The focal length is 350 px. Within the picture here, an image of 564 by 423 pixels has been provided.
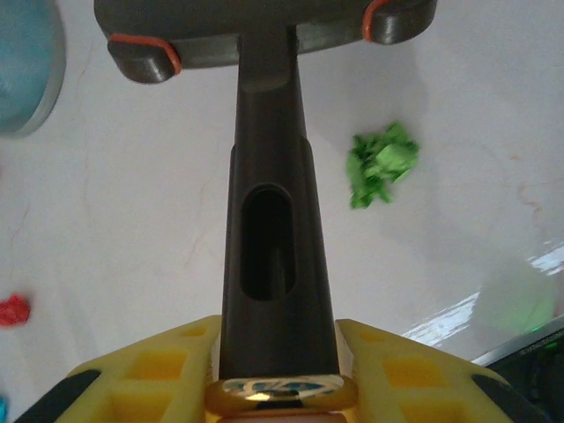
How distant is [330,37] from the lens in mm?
118

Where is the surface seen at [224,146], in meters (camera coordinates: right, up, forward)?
(-0.055, 0.064, 0.341)

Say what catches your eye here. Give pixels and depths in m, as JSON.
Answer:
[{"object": "green scrap", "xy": [381, 164], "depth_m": 0.265}, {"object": "brush", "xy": [269, 177], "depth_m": 0.082}]

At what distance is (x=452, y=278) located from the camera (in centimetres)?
27.6

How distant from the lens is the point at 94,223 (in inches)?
16.28

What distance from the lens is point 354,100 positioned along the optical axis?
0.29 meters

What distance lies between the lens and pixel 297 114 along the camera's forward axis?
0.10 m

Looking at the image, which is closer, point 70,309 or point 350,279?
point 350,279

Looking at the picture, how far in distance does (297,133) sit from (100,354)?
1.493 feet

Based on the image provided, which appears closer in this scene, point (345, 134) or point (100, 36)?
point (345, 134)

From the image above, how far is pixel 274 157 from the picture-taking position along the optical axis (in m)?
0.09

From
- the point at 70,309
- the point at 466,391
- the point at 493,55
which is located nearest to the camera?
the point at 466,391

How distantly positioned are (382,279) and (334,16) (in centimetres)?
23.2

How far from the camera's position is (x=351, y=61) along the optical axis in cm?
29.0

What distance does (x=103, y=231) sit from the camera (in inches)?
16.11

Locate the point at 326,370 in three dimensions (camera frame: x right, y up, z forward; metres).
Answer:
(0.008, -0.029, 0.063)

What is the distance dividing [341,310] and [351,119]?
0.17 meters

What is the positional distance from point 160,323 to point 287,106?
0.36m
